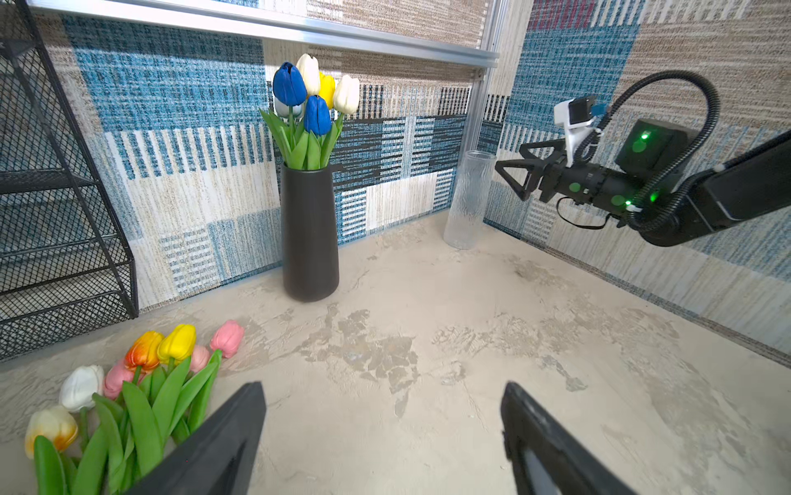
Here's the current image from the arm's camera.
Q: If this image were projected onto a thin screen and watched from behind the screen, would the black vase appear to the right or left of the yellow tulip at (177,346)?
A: left
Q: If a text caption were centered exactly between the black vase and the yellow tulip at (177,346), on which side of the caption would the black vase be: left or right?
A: right
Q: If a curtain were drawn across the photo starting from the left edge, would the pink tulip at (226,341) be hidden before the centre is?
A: yes
